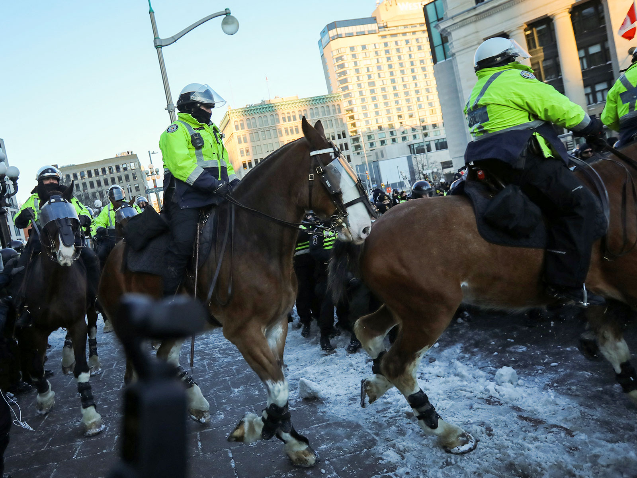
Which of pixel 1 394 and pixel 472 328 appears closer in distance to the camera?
pixel 1 394

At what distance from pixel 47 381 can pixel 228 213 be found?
4.89 metres

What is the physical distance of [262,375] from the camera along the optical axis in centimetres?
447

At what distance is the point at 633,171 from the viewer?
443 centimetres

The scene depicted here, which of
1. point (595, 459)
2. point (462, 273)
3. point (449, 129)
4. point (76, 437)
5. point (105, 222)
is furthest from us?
point (449, 129)

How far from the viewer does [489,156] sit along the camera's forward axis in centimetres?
418

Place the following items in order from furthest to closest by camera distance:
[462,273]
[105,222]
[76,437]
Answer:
[105,222], [76,437], [462,273]

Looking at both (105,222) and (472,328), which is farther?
(105,222)

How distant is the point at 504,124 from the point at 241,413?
391 cm

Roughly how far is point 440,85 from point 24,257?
214 feet

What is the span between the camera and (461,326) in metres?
7.99

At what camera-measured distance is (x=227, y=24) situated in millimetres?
14976

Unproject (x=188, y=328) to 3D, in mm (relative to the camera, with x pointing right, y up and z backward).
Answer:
(-217, -150, -924)

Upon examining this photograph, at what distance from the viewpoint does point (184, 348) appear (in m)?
8.51

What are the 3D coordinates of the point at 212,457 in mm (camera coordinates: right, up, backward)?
(-911, -1879, -4755)

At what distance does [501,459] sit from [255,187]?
9.49 ft

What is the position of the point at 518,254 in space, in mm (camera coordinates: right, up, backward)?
(1517, -116, -4170)

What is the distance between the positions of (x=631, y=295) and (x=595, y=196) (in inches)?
31.1

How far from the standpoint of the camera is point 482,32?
51488mm

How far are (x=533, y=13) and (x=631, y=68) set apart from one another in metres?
48.5

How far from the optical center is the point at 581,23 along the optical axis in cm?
4835

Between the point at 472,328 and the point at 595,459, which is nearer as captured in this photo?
the point at 595,459

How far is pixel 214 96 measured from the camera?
5263mm
